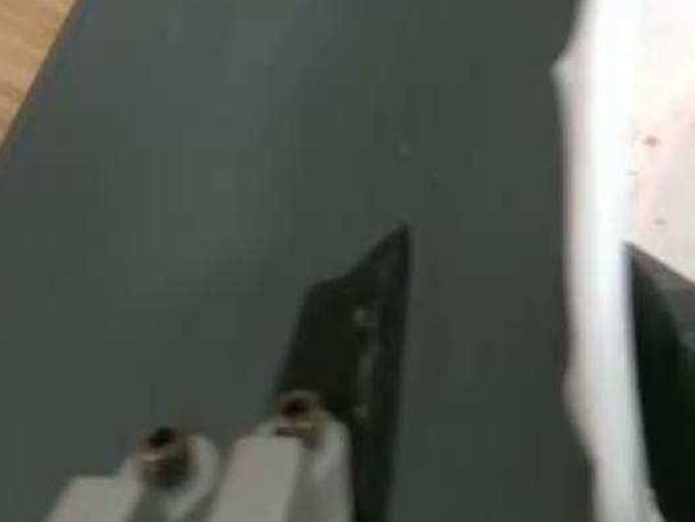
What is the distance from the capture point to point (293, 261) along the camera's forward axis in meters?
0.174

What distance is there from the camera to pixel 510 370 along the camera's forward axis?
16.6 cm

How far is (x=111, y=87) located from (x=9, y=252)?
4.1 cm

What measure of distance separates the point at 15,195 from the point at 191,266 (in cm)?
4.7

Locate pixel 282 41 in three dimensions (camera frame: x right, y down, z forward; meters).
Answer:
(-0.017, -0.047, 0.192)

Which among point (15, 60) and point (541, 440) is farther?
point (15, 60)

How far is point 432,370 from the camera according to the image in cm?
16.6

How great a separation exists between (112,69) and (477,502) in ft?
0.429

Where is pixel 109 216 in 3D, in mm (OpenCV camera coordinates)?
(-60, -9, 178)

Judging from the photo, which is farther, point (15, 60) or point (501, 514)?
point (15, 60)

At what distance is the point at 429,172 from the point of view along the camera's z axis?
181mm

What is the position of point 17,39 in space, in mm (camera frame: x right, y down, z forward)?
(-88, -45, 193)

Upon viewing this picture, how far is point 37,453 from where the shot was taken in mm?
163

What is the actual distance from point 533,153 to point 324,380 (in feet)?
0.360

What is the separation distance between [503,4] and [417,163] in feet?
0.166

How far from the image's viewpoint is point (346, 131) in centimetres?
18.4

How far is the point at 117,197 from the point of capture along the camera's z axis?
0.179 meters

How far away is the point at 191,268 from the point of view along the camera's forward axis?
6.85 inches

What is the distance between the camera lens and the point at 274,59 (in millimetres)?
190

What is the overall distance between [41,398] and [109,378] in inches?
0.60
